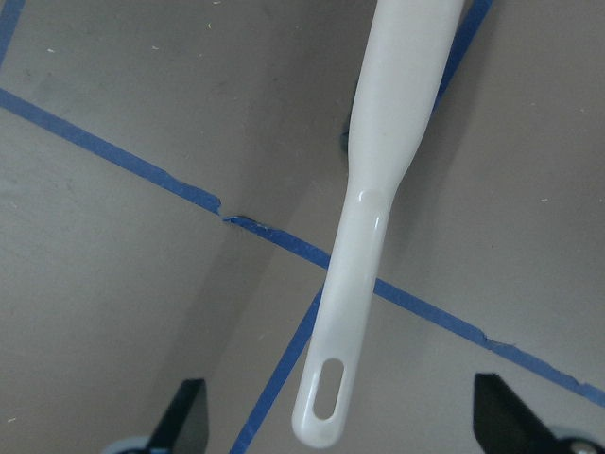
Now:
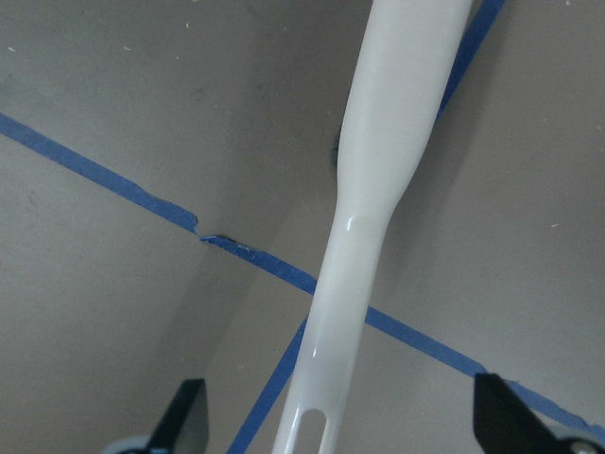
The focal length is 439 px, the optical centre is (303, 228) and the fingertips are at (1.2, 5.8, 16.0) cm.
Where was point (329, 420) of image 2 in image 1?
[346, 368]
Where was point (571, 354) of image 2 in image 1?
[563, 318]
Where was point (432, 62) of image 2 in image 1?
[430, 54]
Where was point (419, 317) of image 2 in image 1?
[422, 287]
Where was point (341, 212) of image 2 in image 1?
[353, 188]
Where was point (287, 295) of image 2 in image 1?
[303, 270]
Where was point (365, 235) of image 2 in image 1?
[374, 208]
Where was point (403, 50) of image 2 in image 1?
[405, 43]
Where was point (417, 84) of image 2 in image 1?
[417, 73]
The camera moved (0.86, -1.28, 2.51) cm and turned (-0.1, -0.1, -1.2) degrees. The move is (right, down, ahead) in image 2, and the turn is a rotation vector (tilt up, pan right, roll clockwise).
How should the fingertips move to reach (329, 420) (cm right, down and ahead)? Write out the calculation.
Same point in image 1: (346, 368)
Lens distortion: small
Corrected for the turn = (346, 368) rotated by (0.1, 0.1, 1.2) degrees = (344, 368)
Shift in y = 368 - 420 = -52 px
Pixels from centre = 368 - 228 = 140 px
Depth = (focal length * move down - pixels from centre * move ahead) / shift = (439 * (-1.28) - 140 * 2.51) / (-52) = (-561.92 - 351.4) / (-52) = -913.32 / (-52) = 17.6 cm
Right of the camera = (x - centre x) * depth / focal length = (329 - 303) * 17.6 / 439 = 1.0 cm
Down from the camera = (y - centre y) * depth / focal length = (420 - 228) * 17.6 / 439 = 7.7 cm
Offset = (right, down, depth) - fingertips = (1.0, 7.7, 17.6) - (1.2, 5.8, 16.0) = (-0.2, 1.9, 1.6) cm
Between the fingers? no
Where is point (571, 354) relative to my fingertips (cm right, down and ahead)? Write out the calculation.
Same point in image 1: (563, 318)
Lens distortion: small
Corrected for the turn = (563, 318) rotated by (0.1, 0.1, 1.2) degrees = (562, 323)
Shift in y = 323 - 354 = -31 px
Pixels from centre = 323 - 228 = 95 px
Depth = (focal length * move down - pixels from centre * move ahead) / shift = (439 * (-1.28) - 95 * 2.51) / (-31) = (-561.92 - 238.45) / (-31) = -800.37 / (-31) = 25.8 cm
Right of the camera = (x - centre x) * depth / focal length = (571 - 303) * 25.8 / 439 = 15.8 cm
Down from the camera = (y - centre y) * depth / focal length = (354 - 228) * 25.8 / 439 = 7.4 cm
Offset = (right, down, depth) - fingertips = (15.8, 7.4, 25.8) - (1.2, 5.8, 16.0) = (14.6, 1.6, 9.8) cm
Between the fingers? no
